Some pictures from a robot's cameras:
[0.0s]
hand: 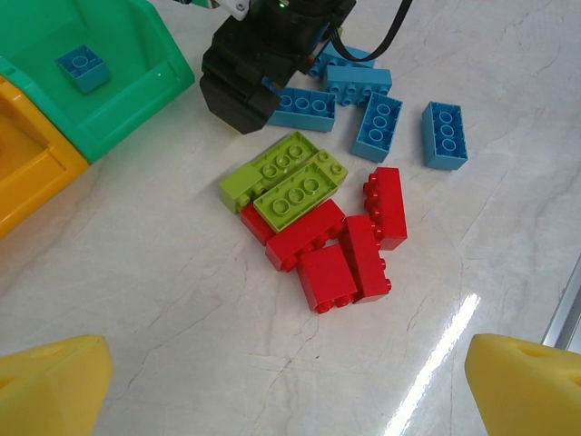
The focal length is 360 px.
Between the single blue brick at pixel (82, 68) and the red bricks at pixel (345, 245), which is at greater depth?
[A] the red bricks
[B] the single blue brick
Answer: B
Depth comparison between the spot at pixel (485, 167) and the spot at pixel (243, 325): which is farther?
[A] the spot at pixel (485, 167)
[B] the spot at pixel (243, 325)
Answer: A
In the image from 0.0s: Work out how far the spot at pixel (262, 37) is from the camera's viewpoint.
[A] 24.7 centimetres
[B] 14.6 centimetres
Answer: A
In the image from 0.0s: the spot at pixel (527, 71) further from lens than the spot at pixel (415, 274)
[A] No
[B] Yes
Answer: B
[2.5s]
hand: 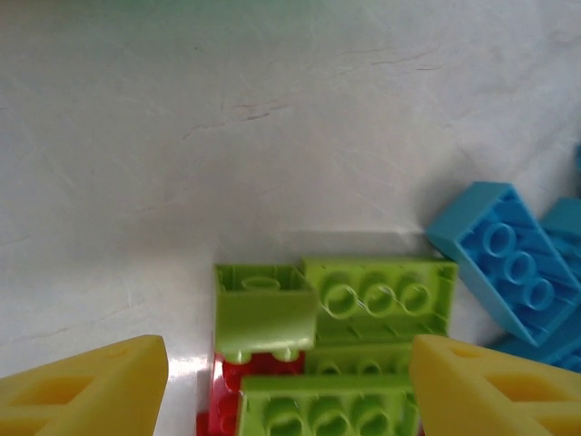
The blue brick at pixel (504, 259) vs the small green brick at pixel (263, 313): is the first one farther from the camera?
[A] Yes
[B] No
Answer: A
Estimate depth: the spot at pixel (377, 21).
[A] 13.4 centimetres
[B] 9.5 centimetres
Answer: A
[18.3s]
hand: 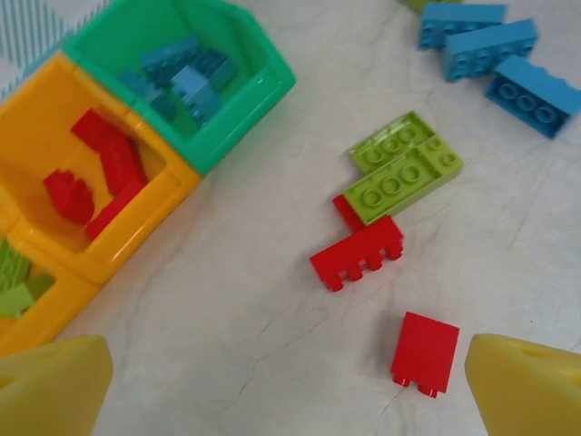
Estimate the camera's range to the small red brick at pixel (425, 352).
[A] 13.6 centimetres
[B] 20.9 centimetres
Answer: B
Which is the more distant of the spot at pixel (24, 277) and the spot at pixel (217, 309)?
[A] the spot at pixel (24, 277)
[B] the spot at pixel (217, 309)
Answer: A
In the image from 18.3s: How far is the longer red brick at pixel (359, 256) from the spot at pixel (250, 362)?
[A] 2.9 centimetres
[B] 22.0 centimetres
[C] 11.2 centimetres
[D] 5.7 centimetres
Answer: C
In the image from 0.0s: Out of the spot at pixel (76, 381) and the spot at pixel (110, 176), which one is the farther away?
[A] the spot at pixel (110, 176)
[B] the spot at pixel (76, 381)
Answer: A
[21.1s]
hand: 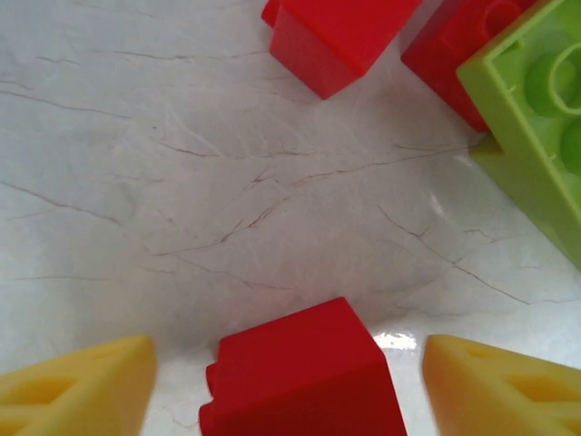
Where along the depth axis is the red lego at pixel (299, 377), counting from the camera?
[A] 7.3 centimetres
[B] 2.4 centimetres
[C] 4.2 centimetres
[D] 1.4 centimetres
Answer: A
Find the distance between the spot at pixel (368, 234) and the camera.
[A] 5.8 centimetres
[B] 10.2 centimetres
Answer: B
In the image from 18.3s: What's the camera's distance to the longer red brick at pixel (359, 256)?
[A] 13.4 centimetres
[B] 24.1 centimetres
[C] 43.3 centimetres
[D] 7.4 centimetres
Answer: B
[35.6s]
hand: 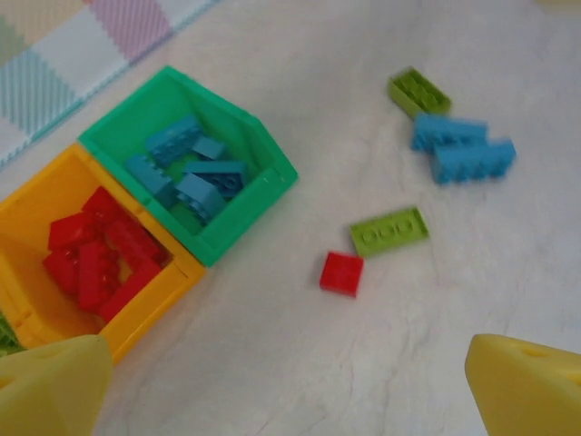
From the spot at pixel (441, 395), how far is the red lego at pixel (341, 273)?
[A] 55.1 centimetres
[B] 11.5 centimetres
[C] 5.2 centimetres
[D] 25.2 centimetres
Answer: B
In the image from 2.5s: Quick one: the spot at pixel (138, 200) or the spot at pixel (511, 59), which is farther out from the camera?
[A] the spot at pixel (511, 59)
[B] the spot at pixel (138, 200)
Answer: A
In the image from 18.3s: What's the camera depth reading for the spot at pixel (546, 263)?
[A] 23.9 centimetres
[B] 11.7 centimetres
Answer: A
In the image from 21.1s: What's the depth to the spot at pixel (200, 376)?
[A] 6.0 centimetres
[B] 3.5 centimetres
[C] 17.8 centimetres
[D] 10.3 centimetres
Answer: D
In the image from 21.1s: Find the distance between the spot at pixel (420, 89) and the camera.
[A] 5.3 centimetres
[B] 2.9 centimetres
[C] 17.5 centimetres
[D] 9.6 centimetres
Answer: D
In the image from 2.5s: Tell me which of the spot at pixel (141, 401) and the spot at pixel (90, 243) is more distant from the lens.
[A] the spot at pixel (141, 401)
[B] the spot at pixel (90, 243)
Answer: B
